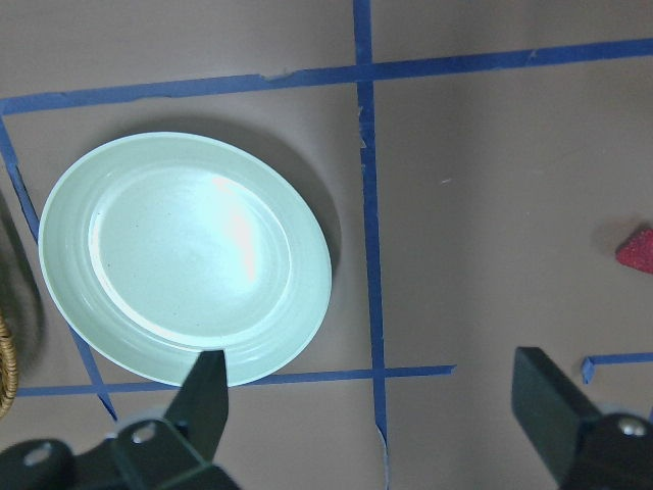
fingers to the plate at (180, 249) how far
[1] 216 mm
[2] 457 mm
1
